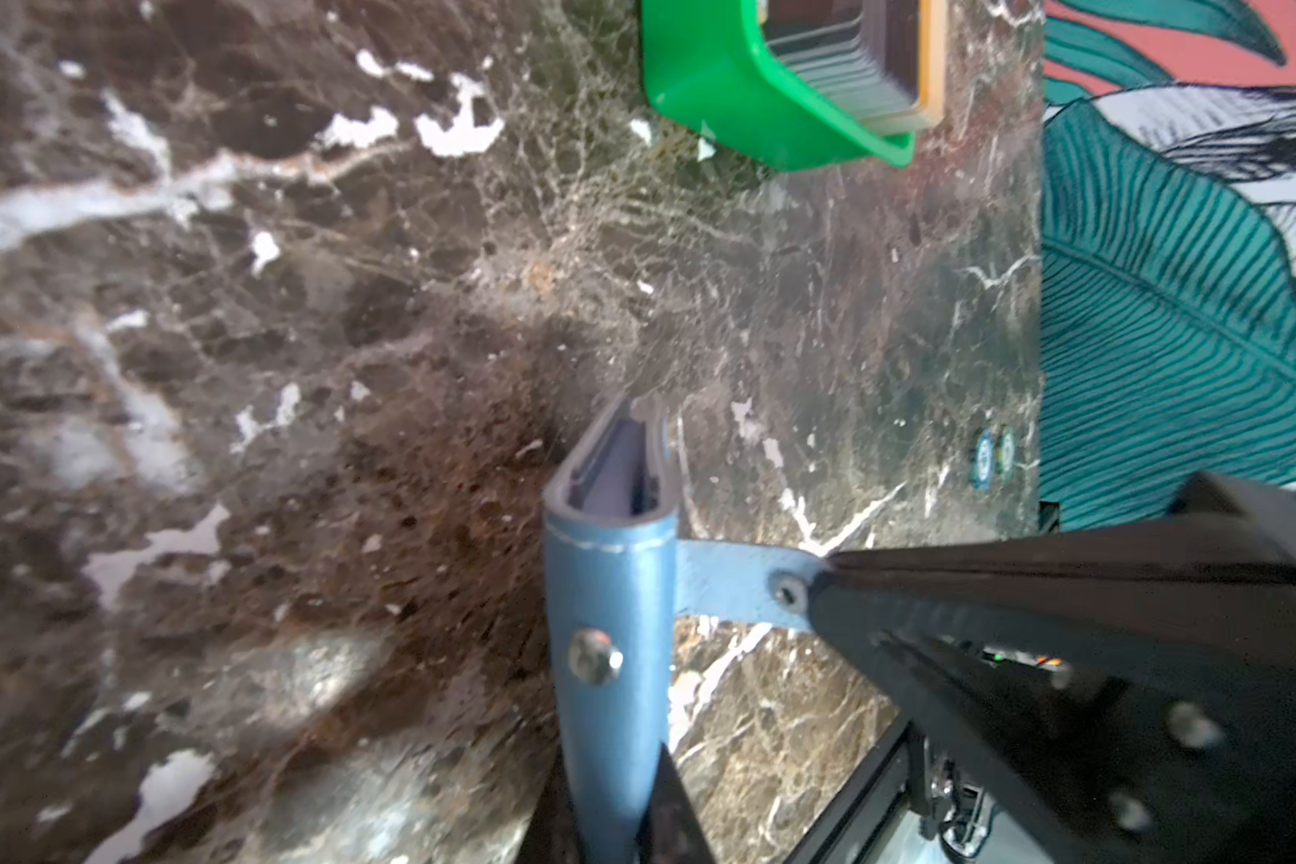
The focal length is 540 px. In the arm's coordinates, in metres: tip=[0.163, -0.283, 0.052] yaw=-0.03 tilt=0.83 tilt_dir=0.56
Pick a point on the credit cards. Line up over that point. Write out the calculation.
Credit cards: pixel (844, 57)
Spot straight below the gripper: (479, 691)
Offset right in the picture ≈ 0.077 m
Offset up in the picture ≈ 0.144 m
Picture right, in the arm's axes = (cos(yaw), sin(yaw)) = (cos(-0.03), sin(-0.03)) = (1.000, -0.030)
Picture up, in the arm's axes = (-sin(yaw), cos(yaw)) = (0.030, 1.000)
Move = offset right * picture right + offset up * picture up = 0.077 * (1.000, -0.030) + 0.144 * (0.030, 1.000) = (0.081, 0.142) m
Target = tip + move = (0.163, -0.283) + (0.081, 0.142) = (0.244, -0.141) m
Distance to move = sqrt(0.081^2 + 0.142^2) = 0.163 m
Lined up to begin with (within 0.02 m)? 0.163 >= 0.02, so no
